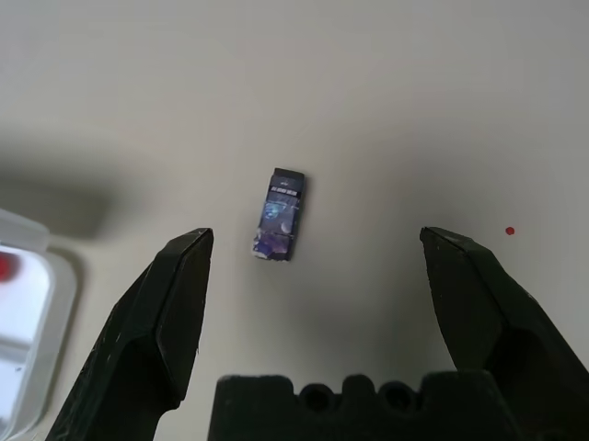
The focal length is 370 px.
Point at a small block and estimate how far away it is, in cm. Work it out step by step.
Location: (277, 212)
Opposite edges: (269, 259), (293, 171)
Size in the image = sqrt((293 - 269)^2 + (259 - 171)^2) = 91 px
True size ≈ 4.2 cm
Depth = focal length * true size / size in the image = 370 * 4.2 / 91 = 17.1 cm
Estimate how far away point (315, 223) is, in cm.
17.8
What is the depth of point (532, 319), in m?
0.077
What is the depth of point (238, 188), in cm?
18.0
